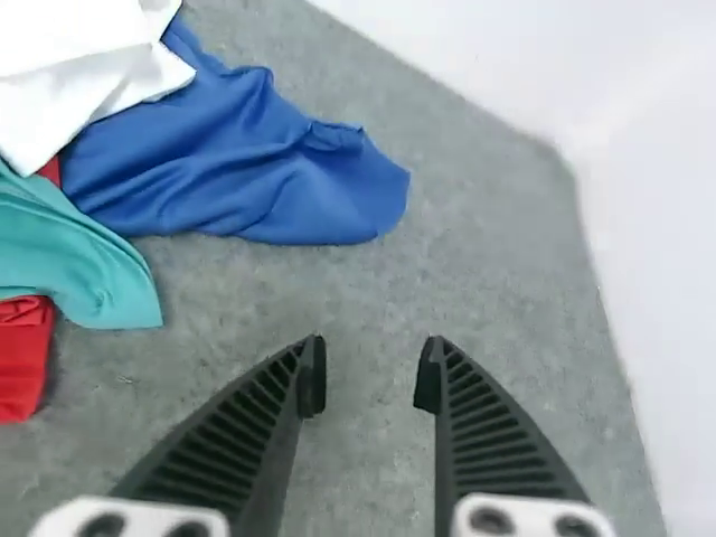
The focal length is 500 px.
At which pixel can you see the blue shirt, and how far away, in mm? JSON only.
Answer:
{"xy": [225, 168], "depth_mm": 298}

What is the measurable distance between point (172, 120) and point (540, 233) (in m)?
0.376

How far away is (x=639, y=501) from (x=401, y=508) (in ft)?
0.840

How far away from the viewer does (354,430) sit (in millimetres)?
302

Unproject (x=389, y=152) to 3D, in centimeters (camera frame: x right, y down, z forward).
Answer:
(1.8, -10.0, 43.4)

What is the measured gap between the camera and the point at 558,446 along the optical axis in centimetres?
40.1

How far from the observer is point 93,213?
0.838ft

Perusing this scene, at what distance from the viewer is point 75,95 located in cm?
25.5

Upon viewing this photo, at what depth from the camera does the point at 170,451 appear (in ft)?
0.282

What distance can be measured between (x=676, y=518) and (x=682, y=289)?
0.207m

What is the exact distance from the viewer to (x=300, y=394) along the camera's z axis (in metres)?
0.115

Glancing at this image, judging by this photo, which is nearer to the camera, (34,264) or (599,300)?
(34,264)

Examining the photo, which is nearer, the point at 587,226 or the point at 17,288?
the point at 17,288

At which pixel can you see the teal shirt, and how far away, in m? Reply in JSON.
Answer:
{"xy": [67, 270], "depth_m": 0.224}

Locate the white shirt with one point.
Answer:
[78, 67]

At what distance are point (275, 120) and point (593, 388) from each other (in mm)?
360

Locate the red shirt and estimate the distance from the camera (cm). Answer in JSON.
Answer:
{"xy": [17, 358], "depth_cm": 20.7}

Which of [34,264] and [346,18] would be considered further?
[346,18]

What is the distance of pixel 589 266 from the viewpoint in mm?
551

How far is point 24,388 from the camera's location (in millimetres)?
205

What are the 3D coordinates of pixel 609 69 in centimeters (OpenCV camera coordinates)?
(26.7, -22.2, 56.4)
